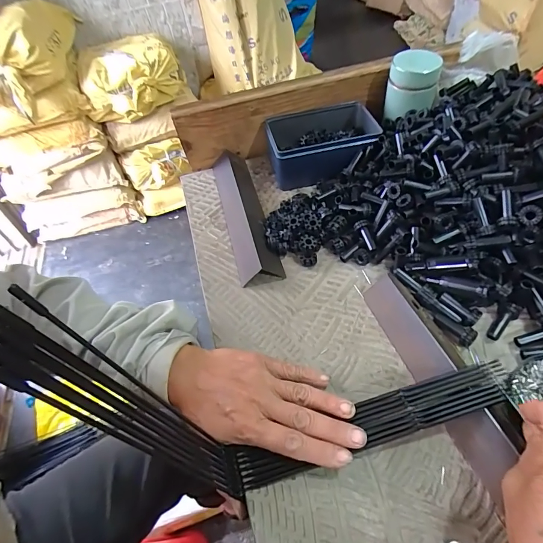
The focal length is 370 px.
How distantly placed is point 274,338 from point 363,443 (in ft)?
0.419

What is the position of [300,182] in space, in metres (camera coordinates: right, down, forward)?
(0.040, -0.124, 0.507)

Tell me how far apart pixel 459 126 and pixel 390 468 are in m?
0.370

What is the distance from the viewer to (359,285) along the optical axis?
1.307 feet

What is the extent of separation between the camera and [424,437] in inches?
11.75

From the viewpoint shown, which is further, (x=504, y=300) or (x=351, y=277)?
(x=351, y=277)

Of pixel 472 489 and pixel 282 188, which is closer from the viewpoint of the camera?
pixel 472 489

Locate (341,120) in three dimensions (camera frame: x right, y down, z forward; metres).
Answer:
(0.105, -0.230, 0.550)

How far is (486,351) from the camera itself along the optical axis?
341mm

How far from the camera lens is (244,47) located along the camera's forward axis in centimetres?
161.4

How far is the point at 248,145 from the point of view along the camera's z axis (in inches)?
22.05

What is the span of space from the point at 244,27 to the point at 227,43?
0.096 metres

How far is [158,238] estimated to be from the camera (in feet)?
5.708

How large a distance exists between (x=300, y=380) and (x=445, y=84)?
481 millimetres

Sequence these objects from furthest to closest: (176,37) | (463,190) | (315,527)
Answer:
(176,37) > (463,190) > (315,527)

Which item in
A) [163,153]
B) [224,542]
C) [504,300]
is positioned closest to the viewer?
[504,300]

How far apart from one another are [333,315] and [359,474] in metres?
0.142

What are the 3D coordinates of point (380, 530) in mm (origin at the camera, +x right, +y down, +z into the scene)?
(76, 180, 264)

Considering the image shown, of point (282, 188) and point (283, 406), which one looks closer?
point (283, 406)

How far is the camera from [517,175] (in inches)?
14.67

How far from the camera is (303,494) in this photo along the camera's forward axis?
28.1 centimetres

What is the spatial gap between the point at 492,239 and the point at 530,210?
4.1 cm

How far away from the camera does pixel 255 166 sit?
1.848 ft
